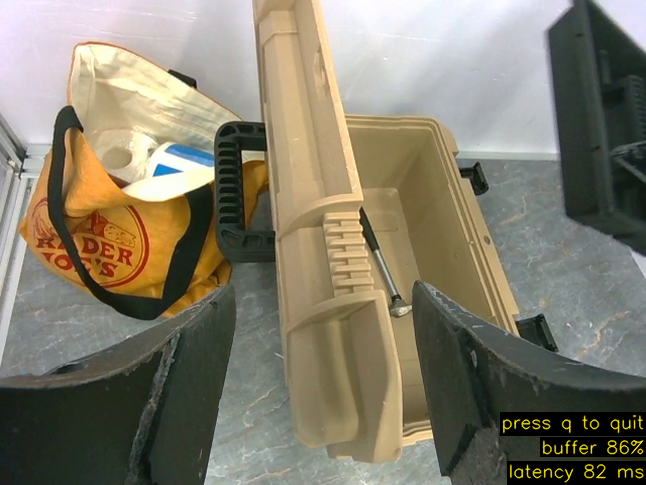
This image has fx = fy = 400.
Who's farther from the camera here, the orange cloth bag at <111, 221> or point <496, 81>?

Point <496, 81> is the more distant one.

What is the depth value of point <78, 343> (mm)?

That's 527 millimetres.

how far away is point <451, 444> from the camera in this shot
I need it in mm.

It's about 104 millimetres away.

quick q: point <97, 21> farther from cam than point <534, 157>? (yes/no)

no

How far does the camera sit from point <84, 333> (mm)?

Roughly 534 millimetres from the viewpoint.

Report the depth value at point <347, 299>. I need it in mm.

Looks like 179 millimetres.

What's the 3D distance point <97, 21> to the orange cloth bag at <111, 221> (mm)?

282 millimetres

